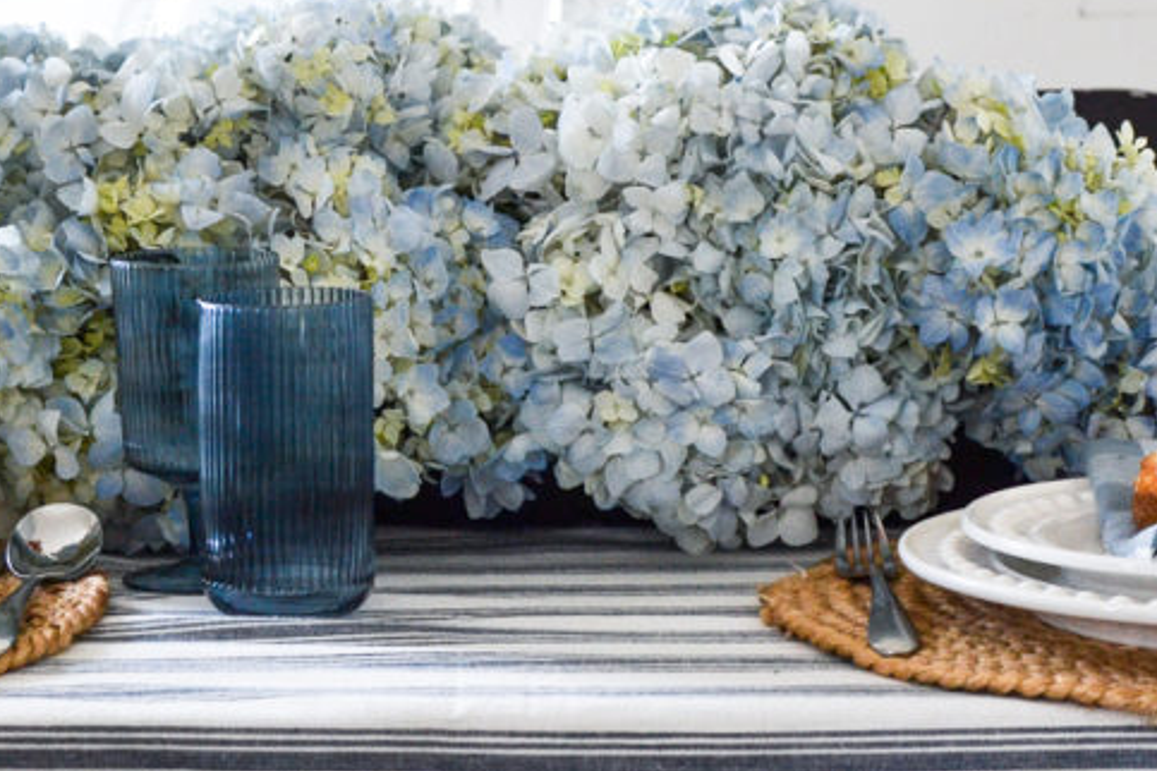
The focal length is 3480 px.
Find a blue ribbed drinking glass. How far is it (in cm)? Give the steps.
Location: (171, 372)
Opposite edges: (156, 590), (180, 250)
Span in the image = √((180 − 156)² + (590 − 250)²) = 341 px
True span ≈ 15.4 cm
Depth = focal length × true span ÷ span in the image = 3480 × 15.4 ÷ 341 = 157.2 cm
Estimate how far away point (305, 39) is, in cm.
164.8
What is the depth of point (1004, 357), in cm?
161.5
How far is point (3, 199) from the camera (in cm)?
163.9
